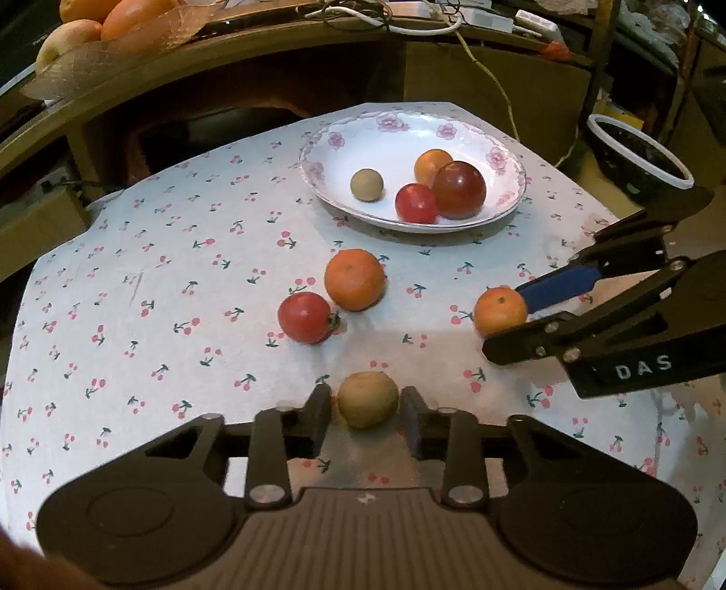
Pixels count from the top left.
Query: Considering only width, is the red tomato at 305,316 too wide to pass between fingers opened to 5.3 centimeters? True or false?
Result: false
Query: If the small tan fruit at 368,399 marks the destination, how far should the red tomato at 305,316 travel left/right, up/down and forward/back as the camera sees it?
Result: right 3.2 centimeters, down 3.4 centimeters and back 3.1 centimeters
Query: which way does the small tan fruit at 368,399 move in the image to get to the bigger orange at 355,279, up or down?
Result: up
